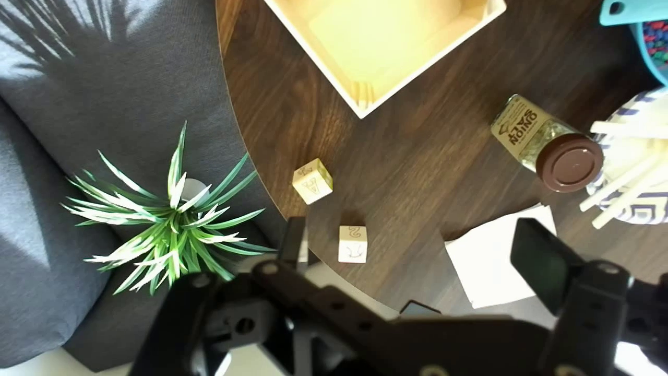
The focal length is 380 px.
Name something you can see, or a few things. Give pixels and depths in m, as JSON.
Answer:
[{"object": "pale wooden cube", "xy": [353, 244], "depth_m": 0.416}, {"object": "salt jar", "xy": [542, 141], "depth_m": 0.300}]

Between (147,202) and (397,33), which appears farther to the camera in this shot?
(147,202)

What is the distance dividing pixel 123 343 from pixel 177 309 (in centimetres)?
135.0

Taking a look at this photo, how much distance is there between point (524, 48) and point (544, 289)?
0.282m

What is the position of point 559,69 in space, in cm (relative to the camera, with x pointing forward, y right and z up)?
(35.4, 20.6, 11.1)

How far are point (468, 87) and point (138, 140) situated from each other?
964 mm

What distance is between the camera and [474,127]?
0.383m

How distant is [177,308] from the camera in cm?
9.6

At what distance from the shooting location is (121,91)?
0.988 meters

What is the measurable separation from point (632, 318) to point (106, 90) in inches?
45.16

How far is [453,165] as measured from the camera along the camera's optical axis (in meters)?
0.404

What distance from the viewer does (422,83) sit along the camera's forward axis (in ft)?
1.187

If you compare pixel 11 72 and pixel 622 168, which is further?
pixel 11 72

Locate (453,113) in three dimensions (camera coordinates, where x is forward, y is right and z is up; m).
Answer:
(0.376, 0.115, 0.075)

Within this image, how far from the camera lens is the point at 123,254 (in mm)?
925

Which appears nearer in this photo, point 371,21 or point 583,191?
point 371,21

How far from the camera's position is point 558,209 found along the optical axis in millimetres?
429

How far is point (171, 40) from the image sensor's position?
933 mm
